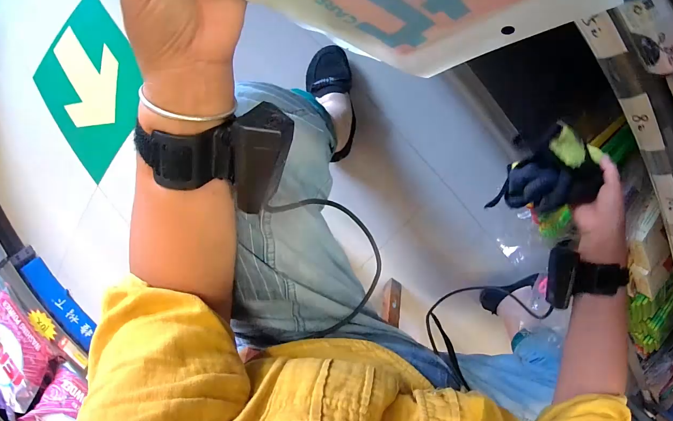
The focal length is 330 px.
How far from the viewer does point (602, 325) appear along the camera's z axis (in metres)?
0.251

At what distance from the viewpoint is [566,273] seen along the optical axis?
29.5 centimetres

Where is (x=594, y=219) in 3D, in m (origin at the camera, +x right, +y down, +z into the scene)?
(0.294, 0.015, 0.294)

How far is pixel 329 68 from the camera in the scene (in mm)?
575

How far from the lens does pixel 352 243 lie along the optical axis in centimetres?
69.4

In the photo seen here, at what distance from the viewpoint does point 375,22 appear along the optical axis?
17.0cm

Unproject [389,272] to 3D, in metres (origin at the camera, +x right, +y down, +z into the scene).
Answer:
(0.117, 0.142, 0.734)

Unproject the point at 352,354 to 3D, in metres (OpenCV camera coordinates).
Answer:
(0.011, 0.136, 0.291)

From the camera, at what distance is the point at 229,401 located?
17.7cm

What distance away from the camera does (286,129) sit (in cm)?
18.3

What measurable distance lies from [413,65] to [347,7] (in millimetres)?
80

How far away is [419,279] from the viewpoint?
29.43 inches

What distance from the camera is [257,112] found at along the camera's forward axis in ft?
0.598
